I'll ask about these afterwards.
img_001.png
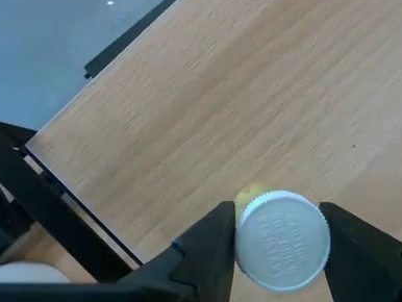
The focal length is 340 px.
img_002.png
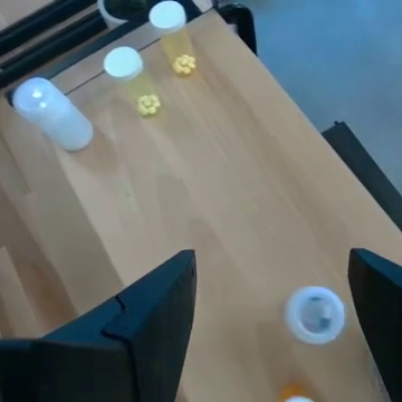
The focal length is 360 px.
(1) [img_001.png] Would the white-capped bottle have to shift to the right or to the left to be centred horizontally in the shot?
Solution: left
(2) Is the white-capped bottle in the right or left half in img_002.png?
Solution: right
